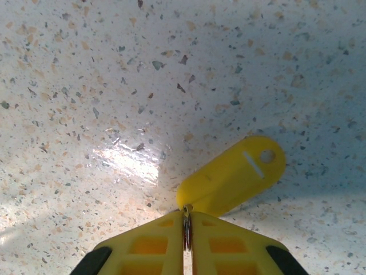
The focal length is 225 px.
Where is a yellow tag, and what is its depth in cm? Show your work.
Pixel: (234, 175)
Opposite edges: (193, 205), (280, 147)
Size in the image = √((280 − 193)² + (205 − 147)²) = 105 px
Physical size ≈ 4.4 cm
Distance from the camera = focal length × physical size ÷ size in the image = 225 × 4.4 ÷ 105 = 9.4 cm
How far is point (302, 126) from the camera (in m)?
0.08
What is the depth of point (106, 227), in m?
0.11
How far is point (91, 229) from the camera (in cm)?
11.2
